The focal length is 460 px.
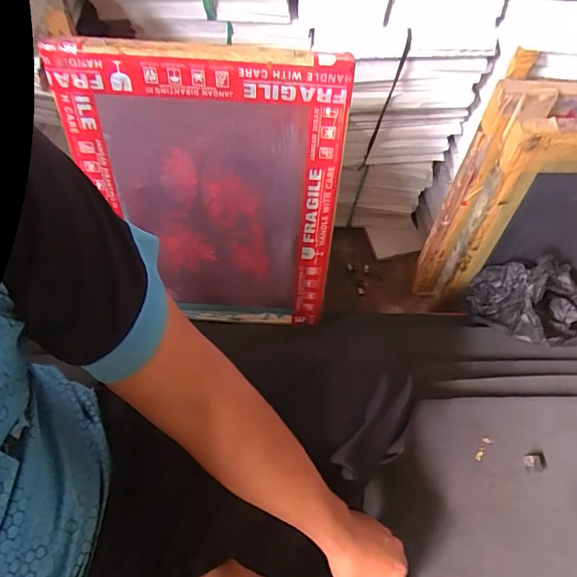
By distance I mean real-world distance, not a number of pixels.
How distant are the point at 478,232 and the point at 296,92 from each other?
383 millimetres

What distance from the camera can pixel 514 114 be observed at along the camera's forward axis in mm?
607

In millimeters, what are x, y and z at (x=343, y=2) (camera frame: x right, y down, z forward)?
(77, -400, 641)

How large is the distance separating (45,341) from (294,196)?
39.4 cm

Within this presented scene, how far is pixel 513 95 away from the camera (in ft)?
1.981

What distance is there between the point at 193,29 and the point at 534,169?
52.9cm

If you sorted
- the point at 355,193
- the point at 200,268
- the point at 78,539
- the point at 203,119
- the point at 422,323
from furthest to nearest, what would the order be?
the point at 355,193, the point at 422,323, the point at 200,268, the point at 203,119, the point at 78,539

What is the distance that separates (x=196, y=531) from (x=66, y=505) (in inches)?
9.13

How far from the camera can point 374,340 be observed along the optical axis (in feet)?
2.620

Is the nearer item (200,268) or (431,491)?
(431,491)

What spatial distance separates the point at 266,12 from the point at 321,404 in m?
0.547

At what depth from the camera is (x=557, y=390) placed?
726 millimetres

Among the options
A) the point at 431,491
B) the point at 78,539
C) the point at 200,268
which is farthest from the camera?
the point at 200,268

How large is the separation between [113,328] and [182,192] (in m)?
0.339

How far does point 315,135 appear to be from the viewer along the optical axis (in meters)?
0.600

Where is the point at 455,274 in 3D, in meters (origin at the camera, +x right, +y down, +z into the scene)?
(0.309, -0.027, 0.848)

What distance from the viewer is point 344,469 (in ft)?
1.747

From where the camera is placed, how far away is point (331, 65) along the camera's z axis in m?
0.541

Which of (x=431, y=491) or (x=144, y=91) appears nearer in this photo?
(x=144, y=91)

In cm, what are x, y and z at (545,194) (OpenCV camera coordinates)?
(38.0, -13.9, 67.9)

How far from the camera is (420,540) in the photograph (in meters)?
0.634

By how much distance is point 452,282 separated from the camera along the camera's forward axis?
85.9cm
